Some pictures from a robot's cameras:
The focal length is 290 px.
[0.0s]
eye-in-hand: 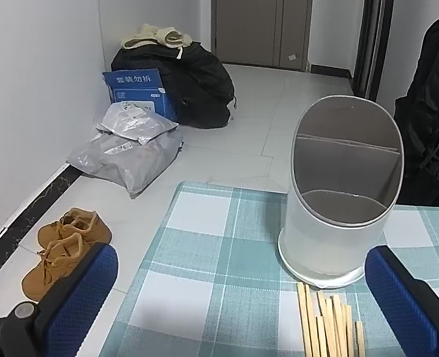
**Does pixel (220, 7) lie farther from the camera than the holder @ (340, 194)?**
yep

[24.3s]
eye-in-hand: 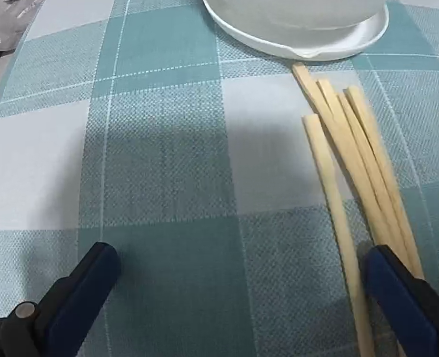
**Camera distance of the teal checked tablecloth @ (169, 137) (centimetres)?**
14.0 centimeters

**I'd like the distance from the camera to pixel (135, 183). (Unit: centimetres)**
13.2 centimeters

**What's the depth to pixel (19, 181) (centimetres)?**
13.6 centimeters

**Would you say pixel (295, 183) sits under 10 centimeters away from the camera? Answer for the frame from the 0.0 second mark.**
nope

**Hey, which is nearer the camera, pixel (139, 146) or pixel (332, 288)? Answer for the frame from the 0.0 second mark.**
pixel (332, 288)

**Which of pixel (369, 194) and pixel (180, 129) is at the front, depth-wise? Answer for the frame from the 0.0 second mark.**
pixel (369, 194)

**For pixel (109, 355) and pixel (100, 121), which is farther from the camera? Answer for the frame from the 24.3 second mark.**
pixel (100, 121)

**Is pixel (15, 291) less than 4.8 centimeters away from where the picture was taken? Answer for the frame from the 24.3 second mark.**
nope

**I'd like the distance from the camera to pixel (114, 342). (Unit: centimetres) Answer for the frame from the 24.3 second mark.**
10.7 centimeters

